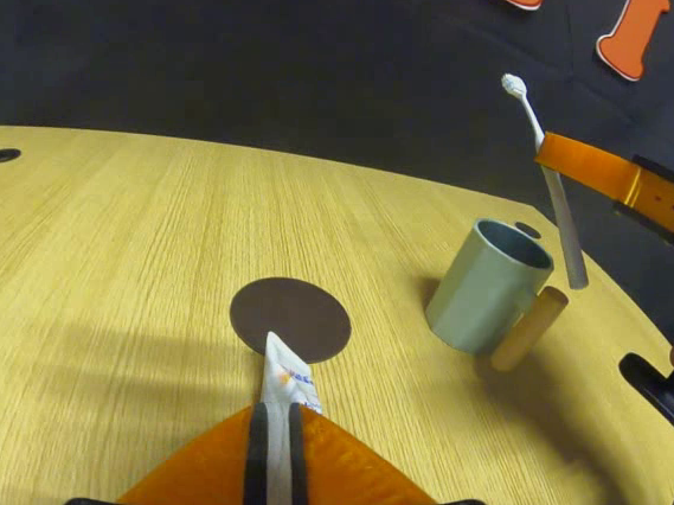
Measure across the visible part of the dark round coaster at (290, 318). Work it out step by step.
Real size ~ 9.8 cm
Opposite edges: (229, 306), (350, 330)
Apparent size = sqrt((350 - 229)**2 + (330 - 306)**2) = 123 px
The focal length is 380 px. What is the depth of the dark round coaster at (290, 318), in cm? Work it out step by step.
Depth = focal length * real size / apparent size = 380 * 9.8 / 123 = 30.3 cm
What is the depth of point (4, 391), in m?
0.17
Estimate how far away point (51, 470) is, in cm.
14.4
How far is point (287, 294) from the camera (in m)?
0.31
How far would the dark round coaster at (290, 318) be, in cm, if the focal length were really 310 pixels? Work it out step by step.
Depth = focal length * real size / apparent size = 310 * 9.8 / 123 = 24.7 cm
